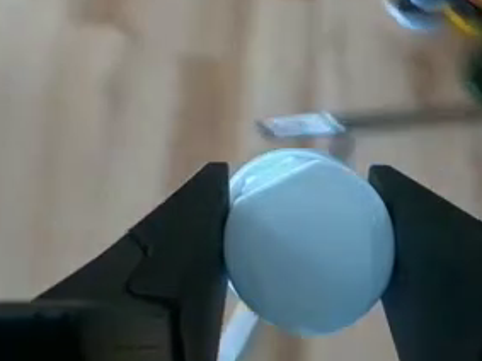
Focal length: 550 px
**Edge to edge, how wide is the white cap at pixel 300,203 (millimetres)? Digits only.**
27

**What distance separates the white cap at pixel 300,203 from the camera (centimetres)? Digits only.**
8.6

